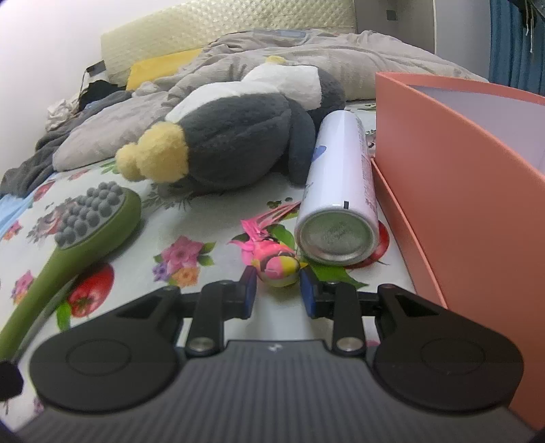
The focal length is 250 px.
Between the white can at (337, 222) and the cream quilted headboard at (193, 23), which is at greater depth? the cream quilted headboard
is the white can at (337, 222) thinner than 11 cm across yes
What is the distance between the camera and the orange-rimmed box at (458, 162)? roughly 9.4 cm
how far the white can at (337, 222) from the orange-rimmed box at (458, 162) roughly 8.8 cm
